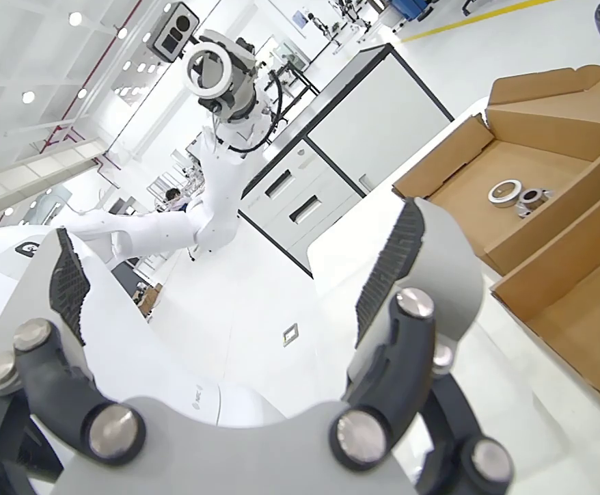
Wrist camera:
**Find the real distance, not the image one, between the point at x=164, y=320 and the point at x=489, y=43. Answer in feet.**
about 14.6 feet

**How far into the scene is the point at x=428, y=96, counting from the camera (feet)?**
about 3.4 feet

**From where this photo was taken, how far away is the point at x=164, y=320 (feet)?**
about 13.4 feet

**Could you figure out which of the point at x=99, y=199 and the point at x=204, y=287 is farther away?**
the point at x=99, y=199

**From where the camera is, is the point at x=364, y=3 the more distant one compared to the point at x=489, y=43?**
yes

